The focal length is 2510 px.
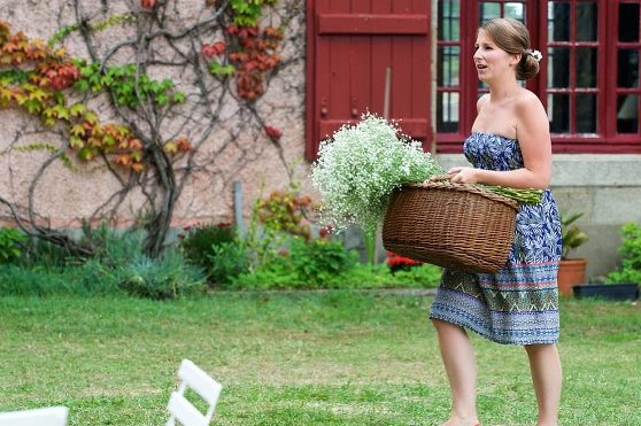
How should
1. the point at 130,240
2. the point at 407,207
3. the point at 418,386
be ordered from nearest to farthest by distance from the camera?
the point at 407,207
the point at 418,386
the point at 130,240

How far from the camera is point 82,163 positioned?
17.8m

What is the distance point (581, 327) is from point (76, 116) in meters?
4.44

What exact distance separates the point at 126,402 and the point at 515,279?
95.0 inches

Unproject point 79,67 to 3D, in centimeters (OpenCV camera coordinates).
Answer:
(-169, -102, 1761)

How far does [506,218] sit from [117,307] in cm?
722

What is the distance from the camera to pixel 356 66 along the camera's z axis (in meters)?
17.9

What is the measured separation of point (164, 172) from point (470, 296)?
9.03 meters

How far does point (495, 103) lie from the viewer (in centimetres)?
903

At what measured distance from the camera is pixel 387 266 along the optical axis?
17.7m

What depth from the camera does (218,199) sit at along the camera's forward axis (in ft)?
59.3

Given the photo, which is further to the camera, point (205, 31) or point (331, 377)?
point (205, 31)

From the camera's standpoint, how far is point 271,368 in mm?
12496

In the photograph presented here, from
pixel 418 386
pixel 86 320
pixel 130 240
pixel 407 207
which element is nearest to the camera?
pixel 407 207

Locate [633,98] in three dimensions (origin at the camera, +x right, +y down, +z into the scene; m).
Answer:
(2.38, -0.87, 19.09)

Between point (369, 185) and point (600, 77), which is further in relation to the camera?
point (600, 77)

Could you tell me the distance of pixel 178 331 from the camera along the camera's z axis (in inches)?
568

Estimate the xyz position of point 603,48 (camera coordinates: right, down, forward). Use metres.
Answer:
(2.14, -1.24, 18.93)

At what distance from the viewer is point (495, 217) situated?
8496mm

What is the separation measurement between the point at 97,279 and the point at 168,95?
1.83m

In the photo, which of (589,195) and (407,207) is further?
(589,195)

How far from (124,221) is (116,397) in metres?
7.08

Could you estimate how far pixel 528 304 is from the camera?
28.9ft
